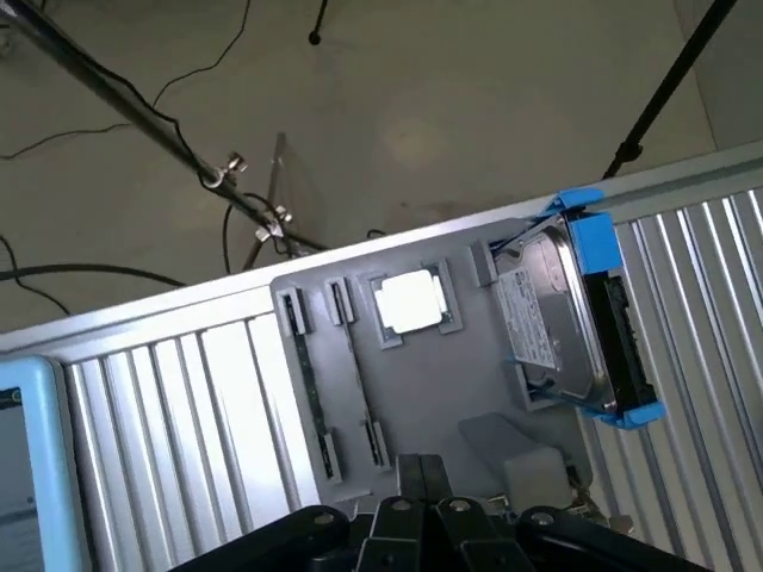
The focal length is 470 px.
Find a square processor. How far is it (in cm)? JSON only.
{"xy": [414, 302], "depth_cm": 35.2}
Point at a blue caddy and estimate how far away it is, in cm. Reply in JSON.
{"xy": [572, 315], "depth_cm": 22.8}
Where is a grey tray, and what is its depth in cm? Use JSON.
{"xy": [465, 395], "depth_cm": 36.0}
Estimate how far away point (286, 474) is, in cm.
36.3
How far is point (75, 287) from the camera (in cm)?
122.2
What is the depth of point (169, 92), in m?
1.262
